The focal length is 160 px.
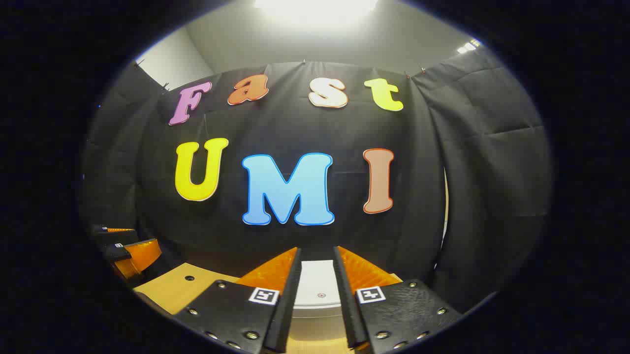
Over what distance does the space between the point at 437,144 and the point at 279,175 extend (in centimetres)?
72.5

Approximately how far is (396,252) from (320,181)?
54.3cm

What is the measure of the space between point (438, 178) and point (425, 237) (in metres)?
0.317

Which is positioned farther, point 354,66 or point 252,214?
point 354,66

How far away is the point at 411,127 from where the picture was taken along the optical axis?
0.623 m

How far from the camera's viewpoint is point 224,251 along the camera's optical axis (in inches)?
21.62

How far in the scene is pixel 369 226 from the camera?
60.8cm

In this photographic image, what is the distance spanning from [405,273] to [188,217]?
43.61 inches

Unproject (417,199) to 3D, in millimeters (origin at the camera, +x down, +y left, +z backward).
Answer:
(91, -455, -597)

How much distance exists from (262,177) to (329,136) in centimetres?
31.7

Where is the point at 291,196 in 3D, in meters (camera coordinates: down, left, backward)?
(0.061, 0.087, -0.560)

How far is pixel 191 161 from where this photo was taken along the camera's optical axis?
0.531 meters

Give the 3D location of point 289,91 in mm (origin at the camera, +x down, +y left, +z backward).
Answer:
(-481, 125, -616)

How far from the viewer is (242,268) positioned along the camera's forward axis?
558 mm

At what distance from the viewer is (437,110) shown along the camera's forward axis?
21.19 inches

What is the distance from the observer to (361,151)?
1.984ft

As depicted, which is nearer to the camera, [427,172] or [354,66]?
[427,172]

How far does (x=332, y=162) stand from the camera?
591 millimetres

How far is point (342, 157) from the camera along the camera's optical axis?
597 mm

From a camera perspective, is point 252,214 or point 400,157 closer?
point 252,214

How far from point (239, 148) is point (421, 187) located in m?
0.803
